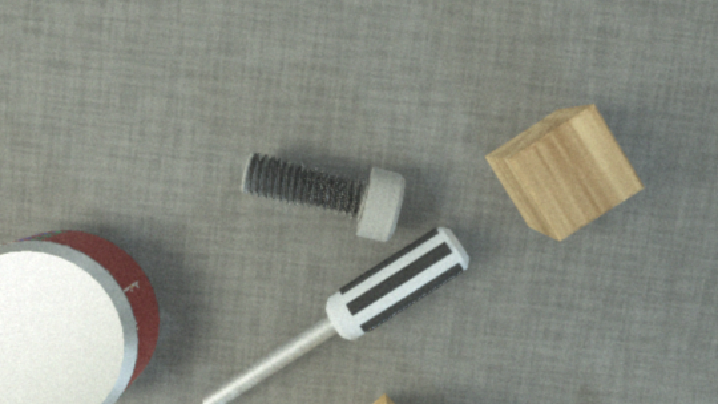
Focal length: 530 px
The camera sees the cube at [565, 170] at a depth of 21.0 centimetres.
The scene depth at the bolt at [310, 189] is 22.4 centimetres.
Of point [677, 184] and the can at [48, 328], the shallower in depth is the can at [48, 328].
The depth of the screwdriver at [355, 310] is 23.1 centimetres.
In terms of distance to the camera, between point [479, 251] and point [76, 374] the larger belongs to point [479, 251].
From the viewpoint of this photo, point [166, 93] is 24.2 centimetres away.
The scene depth at point [81, 172] is 24.6 centimetres.
